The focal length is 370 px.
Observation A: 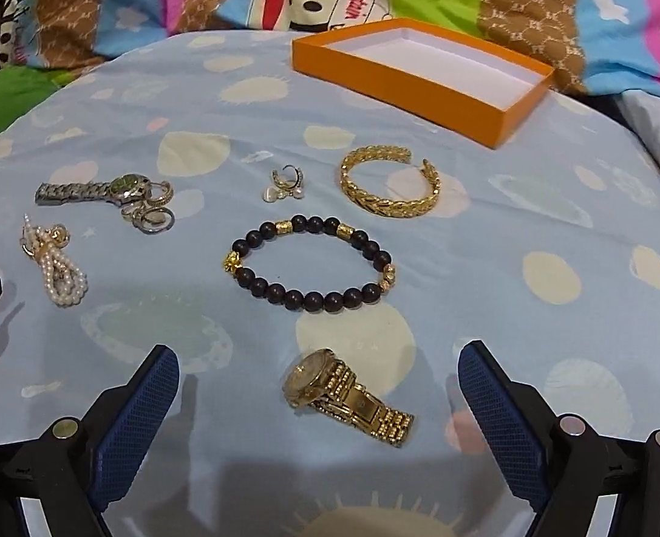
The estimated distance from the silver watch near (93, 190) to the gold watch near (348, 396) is 7.8 in.
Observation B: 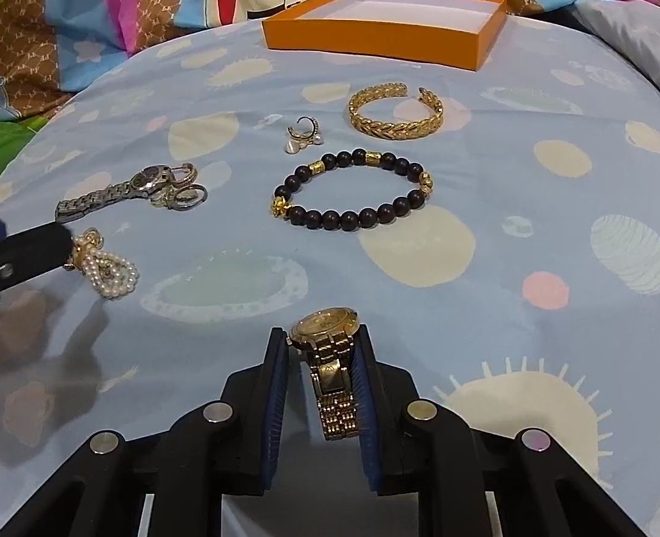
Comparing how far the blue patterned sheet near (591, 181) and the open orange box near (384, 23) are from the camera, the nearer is the blue patterned sheet.
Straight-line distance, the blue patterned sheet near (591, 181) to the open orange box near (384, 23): 7.8 in.
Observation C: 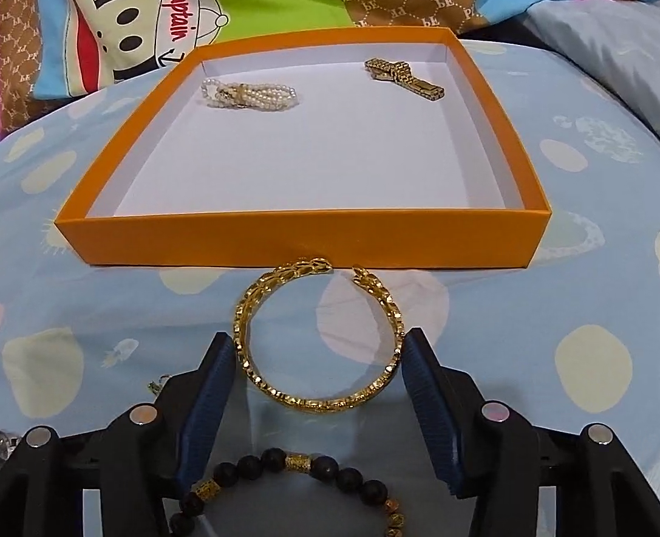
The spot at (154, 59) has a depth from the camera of 13.0 in.
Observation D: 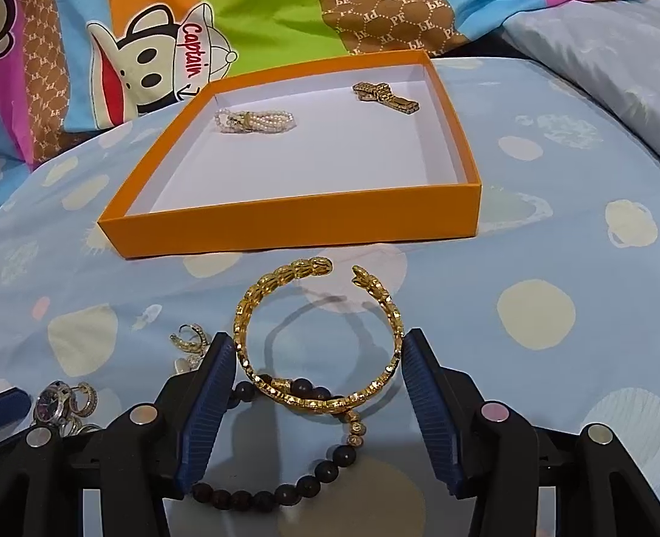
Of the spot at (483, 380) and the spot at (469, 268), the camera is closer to the spot at (483, 380).
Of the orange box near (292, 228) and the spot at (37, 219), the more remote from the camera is the spot at (37, 219).
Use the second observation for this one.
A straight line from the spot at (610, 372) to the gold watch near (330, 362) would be 3.9 in long.
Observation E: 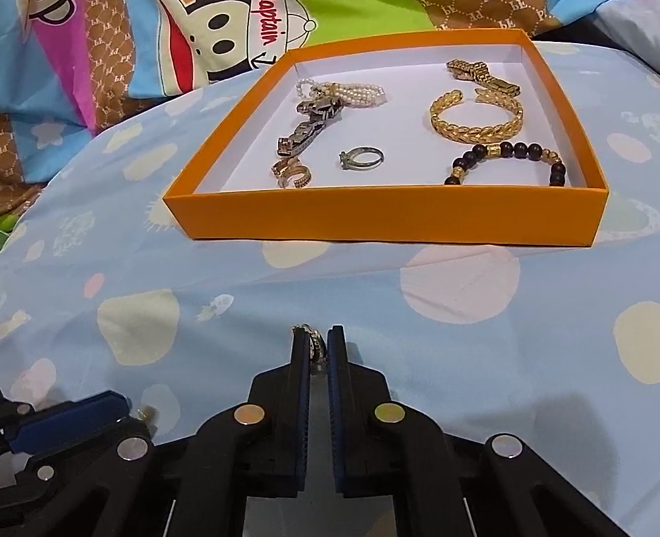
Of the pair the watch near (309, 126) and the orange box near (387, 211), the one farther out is the watch.
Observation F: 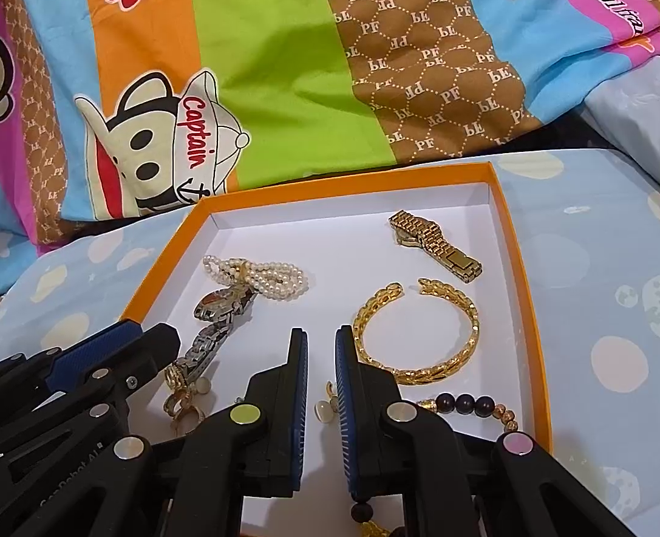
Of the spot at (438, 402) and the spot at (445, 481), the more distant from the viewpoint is the spot at (438, 402).
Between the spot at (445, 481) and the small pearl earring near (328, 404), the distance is 4.2 in.
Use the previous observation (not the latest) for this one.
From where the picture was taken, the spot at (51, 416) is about 4.5 in away.
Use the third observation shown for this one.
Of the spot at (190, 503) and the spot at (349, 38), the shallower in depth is the spot at (190, 503).
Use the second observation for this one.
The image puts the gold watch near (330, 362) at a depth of 4.2 in.
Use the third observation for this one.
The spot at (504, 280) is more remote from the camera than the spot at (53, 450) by 3.1 in.
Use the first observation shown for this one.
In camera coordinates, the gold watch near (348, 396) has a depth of 4.7 in.
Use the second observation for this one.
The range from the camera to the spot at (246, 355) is 5.2 in.
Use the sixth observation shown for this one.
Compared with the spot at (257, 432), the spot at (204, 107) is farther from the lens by 11.2 in.
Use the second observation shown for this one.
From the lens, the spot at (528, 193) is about 6.3 in away.
